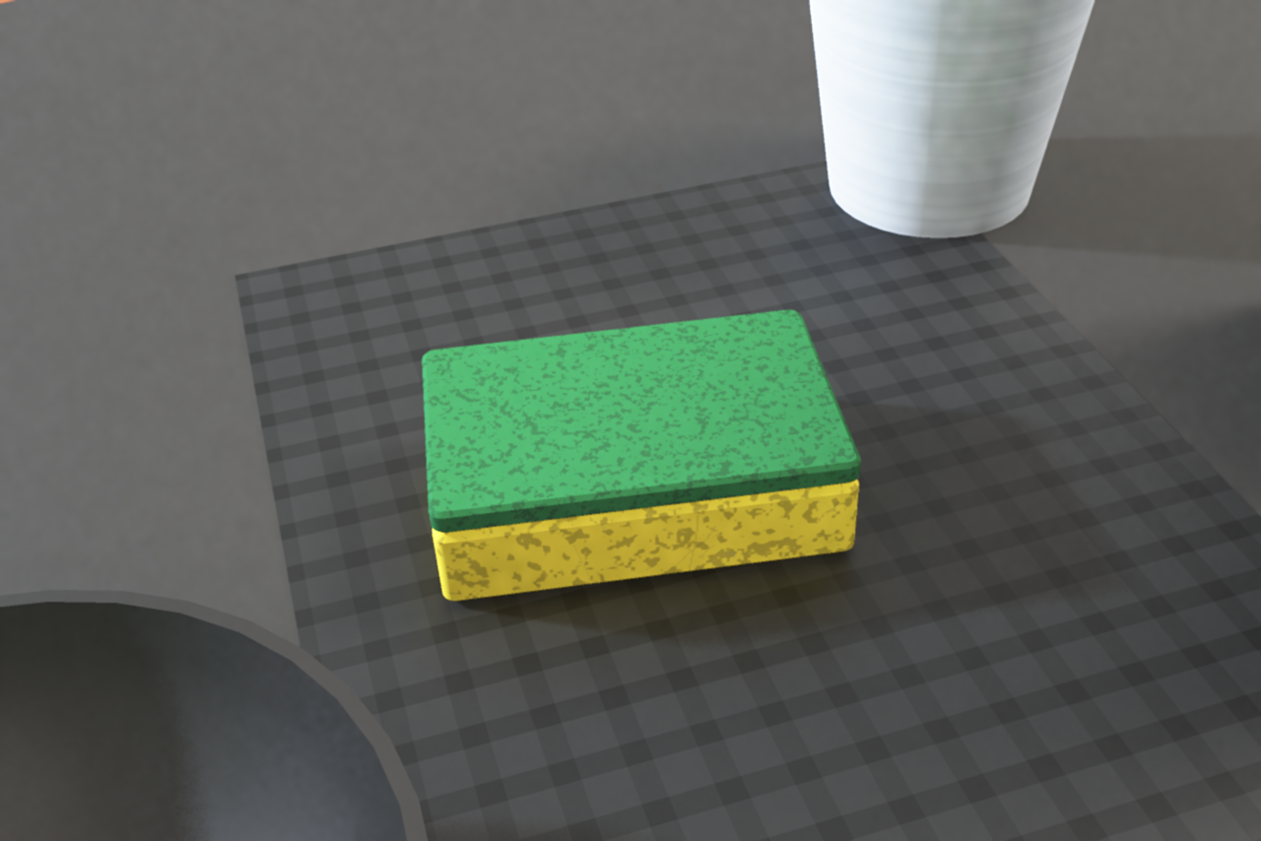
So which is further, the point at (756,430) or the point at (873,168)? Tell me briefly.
The point at (873,168) lies farther out.
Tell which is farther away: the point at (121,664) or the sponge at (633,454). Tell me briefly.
The sponge at (633,454).
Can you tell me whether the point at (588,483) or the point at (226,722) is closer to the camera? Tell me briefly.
I'd say the point at (226,722).
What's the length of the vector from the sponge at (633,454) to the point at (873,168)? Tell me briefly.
Roughly 150 mm in a straight line.
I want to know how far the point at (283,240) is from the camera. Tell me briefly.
435 mm from the camera.
